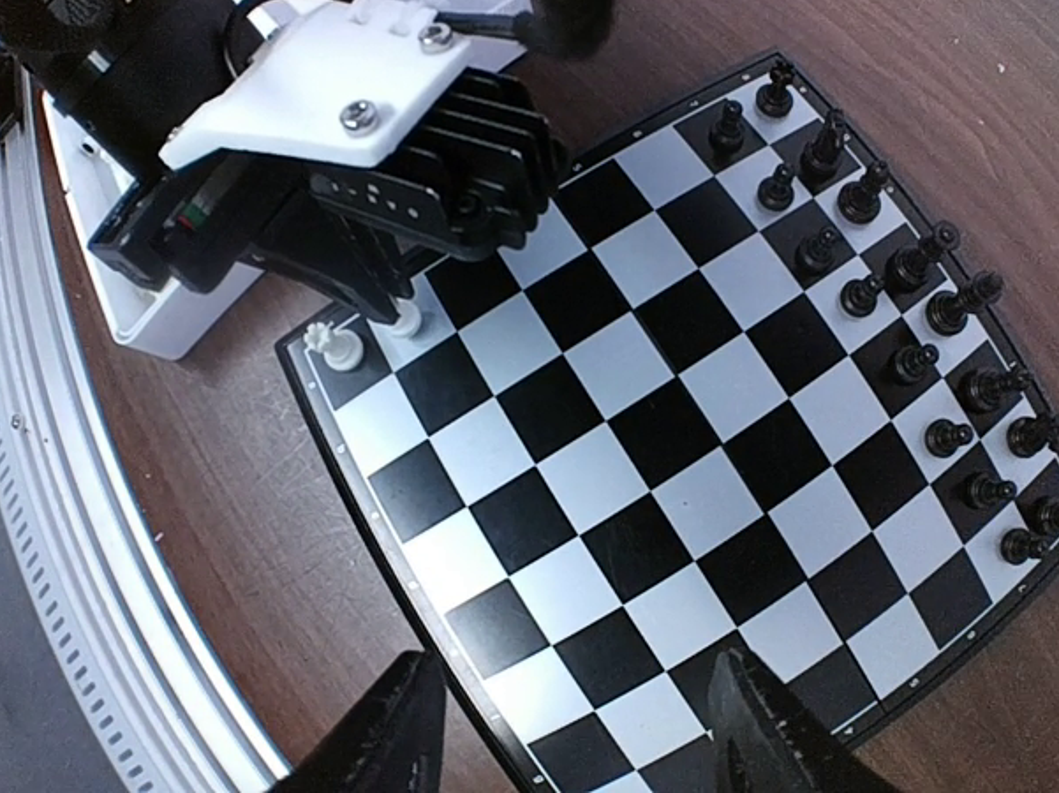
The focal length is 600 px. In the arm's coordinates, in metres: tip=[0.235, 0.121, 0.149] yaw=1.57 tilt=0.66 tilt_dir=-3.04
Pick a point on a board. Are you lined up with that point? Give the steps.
Board: at (635, 459)
Going straight down, the gripper lands at: (605, 591)
Error right in the picture ~ 0.013 m
Error up in the picture ~ 0.050 m
Picture right, in the arm's axes = (cos(yaw), sin(yaw)) = (cos(1.57), sin(1.57)) = (0.001, 1.000)
Picture up, in the arm's axes = (-sin(yaw), cos(yaw)) = (-1.000, 0.001)
Move = error right * picture right + error up * picture up = 0.013 * (0.001, 1.000) + 0.050 * (-1.000, 0.001) = (-0.050, 0.013) m
Goal = tip + move = (0.235, 0.121) + (-0.050, 0.013) = (0.185, 0.134) m
Distance to move = sqrt((-0.050)**2 + 0.013**2) = 0.052 m
Lined up (within 0.02 m)? 0.052 >= 0.02, so no
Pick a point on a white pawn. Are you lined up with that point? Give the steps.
White pawn: at (340, 348)
Going straight down, the gripper lands at: (605, 591)
Error right in the picture ~ -0.106 m
Error up in the picture ~ 0.097 m
Picture right, in the arm's axes = (cos(yaw), sin(yaw)) = (cos(1.57), sin(1.57)) = (0.001, 1.000)
Picture up, in the arm's axes = (-sin(yaw), cos(yaw)) = (-1.000, 0.001)
Move = error right * picture right + error up * picture up = -0.106 * (0.001, 1.000) + 0.097 * (-1.000, 0.001) = (-0.097, -0.106) m
Goal = tip + move = (0.235, 0.121) + (-0.097, -0.106) = (0.138, 0.015) m
Distance to move = sqrt((-0.097)**2 + (-0.106)**2) = 0.144 m
Lined up (within 0.02 m)? 0.144 >= 0.02, so no
